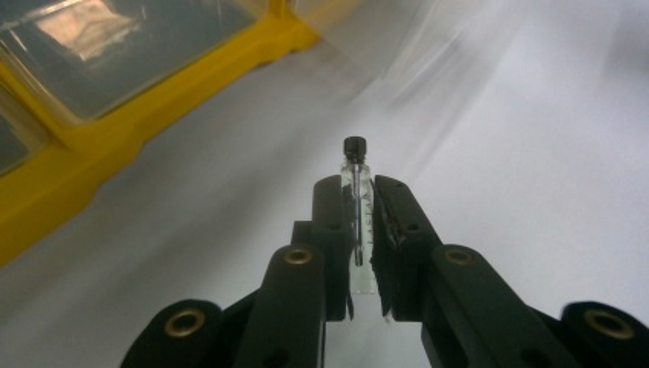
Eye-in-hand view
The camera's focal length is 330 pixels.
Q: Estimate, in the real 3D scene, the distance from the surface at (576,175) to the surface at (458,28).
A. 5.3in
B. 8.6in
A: A.
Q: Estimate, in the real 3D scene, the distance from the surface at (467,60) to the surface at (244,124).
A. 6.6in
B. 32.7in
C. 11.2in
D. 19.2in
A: A.
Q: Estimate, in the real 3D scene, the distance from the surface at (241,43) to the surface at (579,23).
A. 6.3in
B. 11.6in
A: B.
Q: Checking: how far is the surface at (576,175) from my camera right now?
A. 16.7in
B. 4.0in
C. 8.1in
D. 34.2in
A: C.
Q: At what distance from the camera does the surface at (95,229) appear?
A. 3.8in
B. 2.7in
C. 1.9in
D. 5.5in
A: D.
